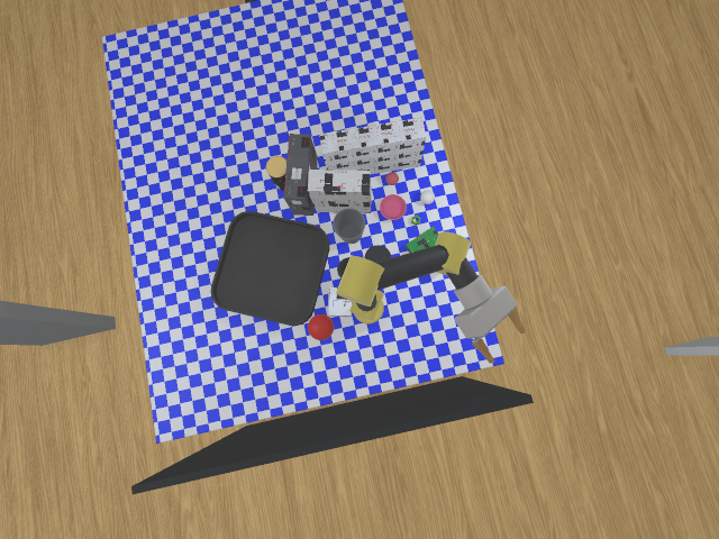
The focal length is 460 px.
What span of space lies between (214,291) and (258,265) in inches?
5.94

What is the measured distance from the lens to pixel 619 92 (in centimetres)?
238.2

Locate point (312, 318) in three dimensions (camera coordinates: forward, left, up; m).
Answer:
(1.306, 0.132, -0.139)

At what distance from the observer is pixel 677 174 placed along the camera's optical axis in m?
2.289

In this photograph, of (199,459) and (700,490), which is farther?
(700,490)

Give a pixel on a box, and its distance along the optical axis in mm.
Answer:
[339, 190], 1229 mm

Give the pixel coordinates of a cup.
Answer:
(349,225)

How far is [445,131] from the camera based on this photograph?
238.6cm

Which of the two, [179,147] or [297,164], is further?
[179,147]

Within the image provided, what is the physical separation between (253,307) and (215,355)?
178 mm

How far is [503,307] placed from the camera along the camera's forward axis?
954 millimetres

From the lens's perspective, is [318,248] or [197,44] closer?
[318,248]

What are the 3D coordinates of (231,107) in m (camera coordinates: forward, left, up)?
(1.496, 0.414, 0.527)

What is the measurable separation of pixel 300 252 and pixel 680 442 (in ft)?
6.355

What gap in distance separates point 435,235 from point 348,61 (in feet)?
2.141

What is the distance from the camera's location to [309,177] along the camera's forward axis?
123.9 centimetres

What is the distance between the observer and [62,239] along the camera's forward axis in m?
2.375

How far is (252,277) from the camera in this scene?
138.7 centimetres

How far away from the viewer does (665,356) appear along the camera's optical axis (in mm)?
2135
